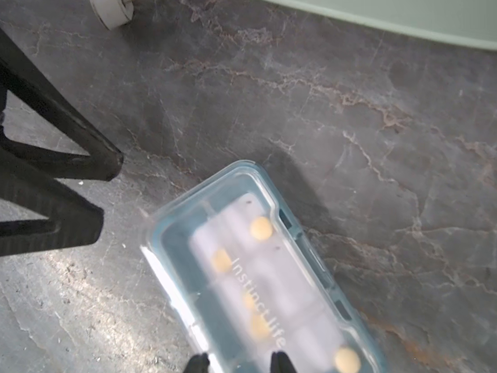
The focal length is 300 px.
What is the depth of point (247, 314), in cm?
15.2
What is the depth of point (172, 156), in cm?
17.6
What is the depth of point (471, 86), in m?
0.149
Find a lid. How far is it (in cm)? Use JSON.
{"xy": [256, 296], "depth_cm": 15.3}
